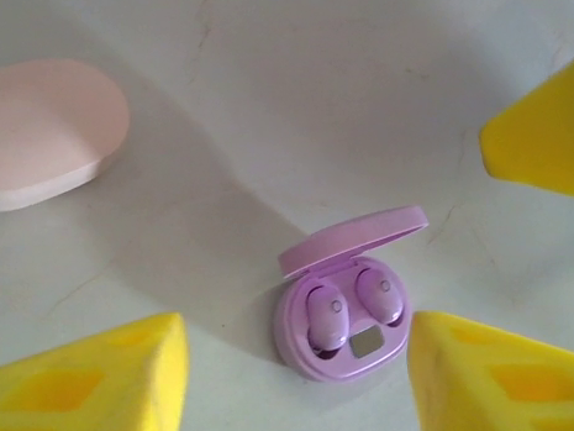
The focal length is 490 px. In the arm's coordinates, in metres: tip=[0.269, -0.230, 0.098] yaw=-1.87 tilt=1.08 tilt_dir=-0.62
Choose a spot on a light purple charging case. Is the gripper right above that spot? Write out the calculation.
Light purple charging case: at (331, 258)
Spot straight below the gripper: (167, 381)
Offset right in the image ≈ 0.045 m
Offset up in the image ≈ 0.040 m
Image right, in the arm's axes = (cos(yaw), sin(yaw)) = (cos(-1.87), sin(-1.87)) = (-0.295, -0.956)
Image up, in the arm's axes = (-sin(yaw), cos(yaw)) = (0.956, -0.295)
Move = offset right × image right + offset up × image up = 0.045 × (-0.295, -0.956) + 0.040 × (0.956, -0.295) = (0.025, -0.055) m
Target = tip + move = (0.269, -0.230) + (0.025, -0.055) = (0.294, -0.285) m
Length of the move = √(0.025² + (-0.055)²) = 0.060 m
Lined up (within 0.02 m)? 0.060 ≥ 0.02, so no
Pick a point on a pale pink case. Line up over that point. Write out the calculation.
Pale pink case: at (15, 135)
Spot straight below the gripper: (167, 381)
Offset right in the image ≈ -0.062 m
Offset up in the image ≈ 0.059 m
Image right, in the arm's axes = (cos(yaw), sin(yaw)) = (cos(-1.87), sin(-1.87)) = (-0.295, -0.956)
Image up, in the arm's axes = (-sin(yaw), cos(yaw)) = (0.956, -0.295)
Move = offset right × image right + offset up × image up = -0.062 × (-0.295, -0.956) + 0.059 × (0.956, -0.295) = (0.075, 0.042) m
Target = tip + move = (0.269, -0.230) + (0.075, 0.042) = (0.344, -0.188) m
Length of the move = √(0.075² + 0.042²) = 0.086 m
Lined up before the move (within 0.02 m)? 0.086 ≥ 0.02, so no
